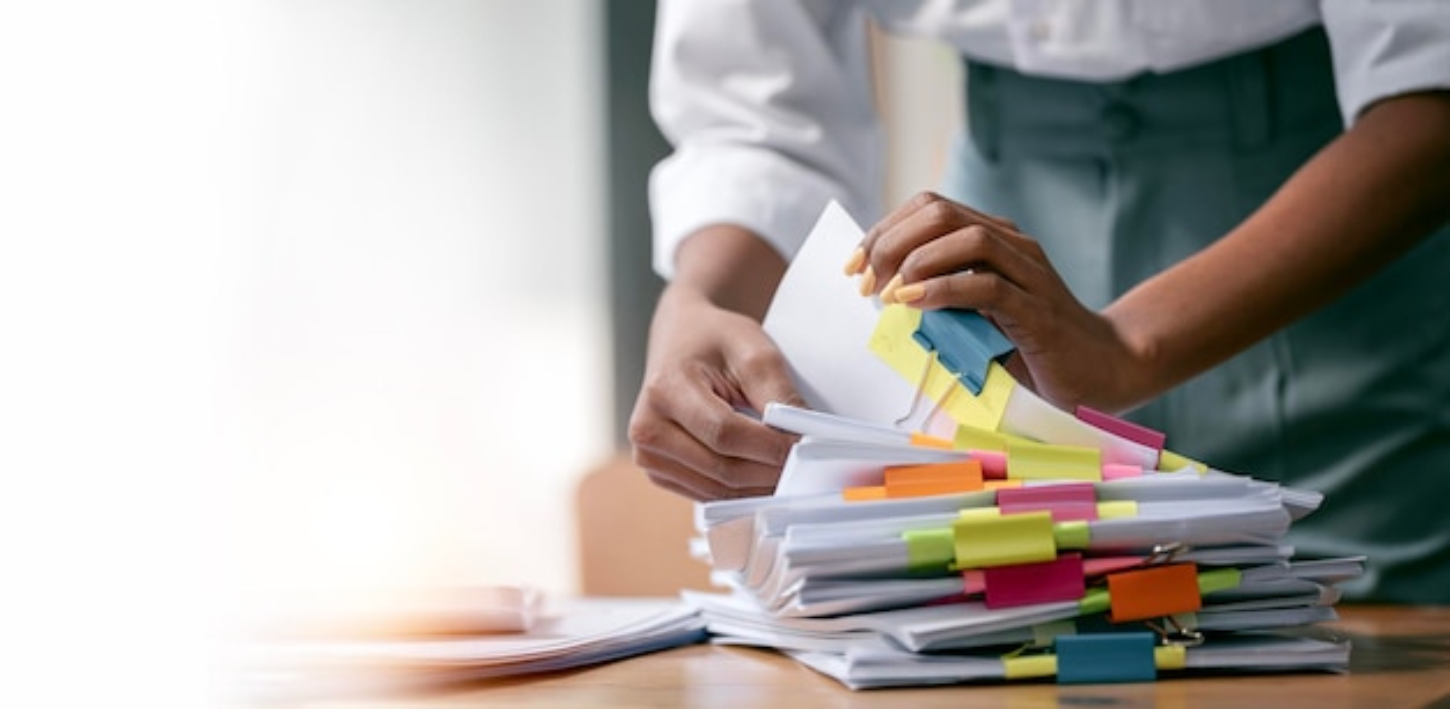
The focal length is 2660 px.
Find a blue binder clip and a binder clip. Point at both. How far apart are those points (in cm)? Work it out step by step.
Blue binder clip: at (1106, 659), depth ≈ 116.3 cm
Binder clip: at (955, 353), depth ≈ 126.3 cm
Gap across the image ≈ 14.5 cm
Depth gap = 126.3 - 116.3 = 10.0 cm
Straight-line distance = √(gap across the image² + depth gap²) = √(14.5² + 10.0²) = 17.6 cm
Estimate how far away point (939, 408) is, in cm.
126.5
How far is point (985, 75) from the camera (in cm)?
176.4
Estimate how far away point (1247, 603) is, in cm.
120.7
